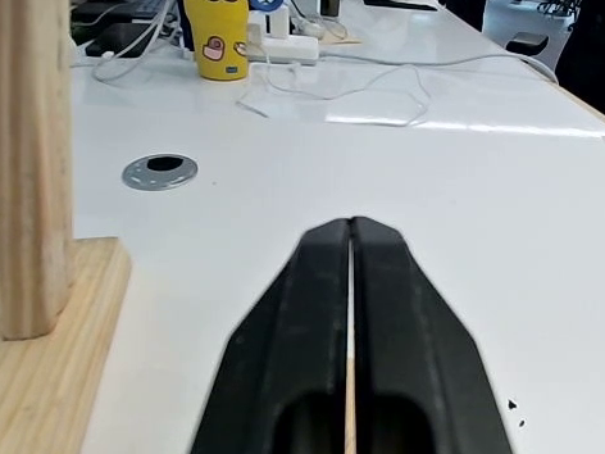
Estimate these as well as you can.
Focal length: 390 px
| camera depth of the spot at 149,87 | 0.52 meters |
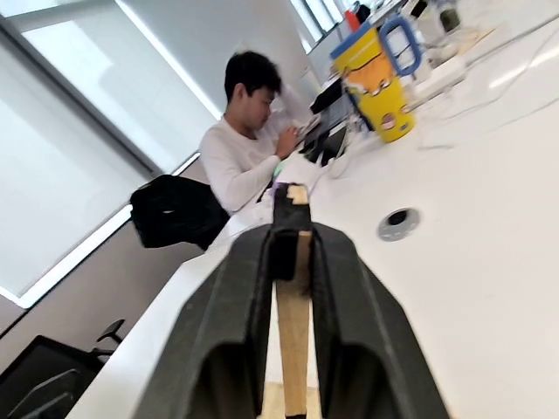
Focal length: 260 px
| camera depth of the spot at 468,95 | 0.47 meters |
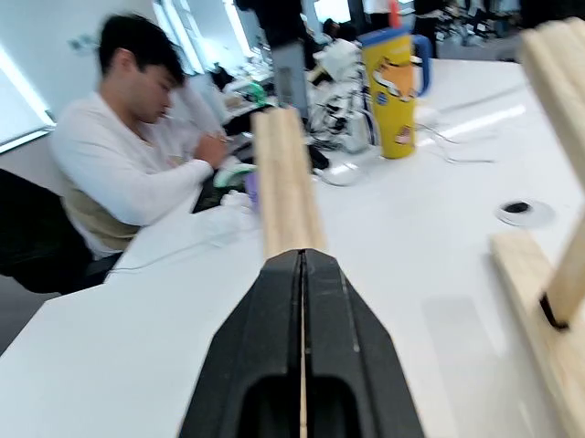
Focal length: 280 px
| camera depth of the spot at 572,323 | 0.20 meters |
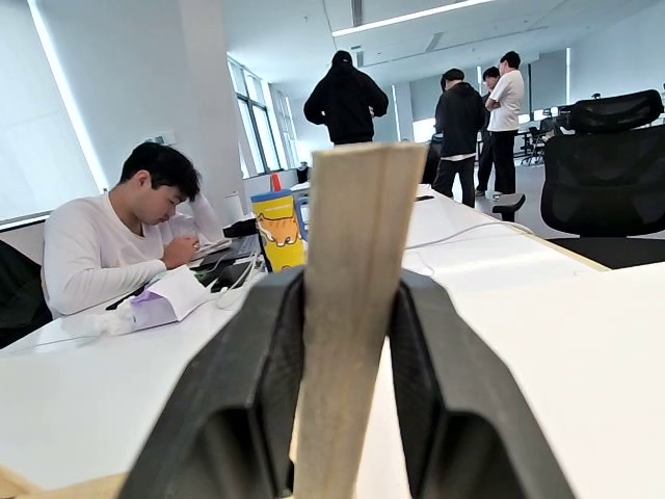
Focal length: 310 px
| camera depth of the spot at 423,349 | 0.06 meters |
